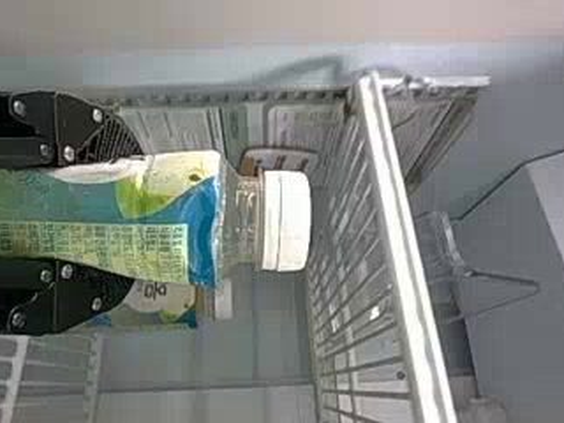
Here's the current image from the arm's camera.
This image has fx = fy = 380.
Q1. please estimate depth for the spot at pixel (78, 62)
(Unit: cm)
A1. It's 23.9 centimeters away.

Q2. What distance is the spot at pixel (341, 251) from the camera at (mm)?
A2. The depth is 346 millimeters.

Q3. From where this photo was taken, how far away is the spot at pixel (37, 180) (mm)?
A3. About 134 millimeters from the camera.

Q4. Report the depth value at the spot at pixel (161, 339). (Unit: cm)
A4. Roughly 50.0 centimeters from the viewpoint.

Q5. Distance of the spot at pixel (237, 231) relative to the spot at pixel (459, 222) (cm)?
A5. 44.8 centimeters or so.

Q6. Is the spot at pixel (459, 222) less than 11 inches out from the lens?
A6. no

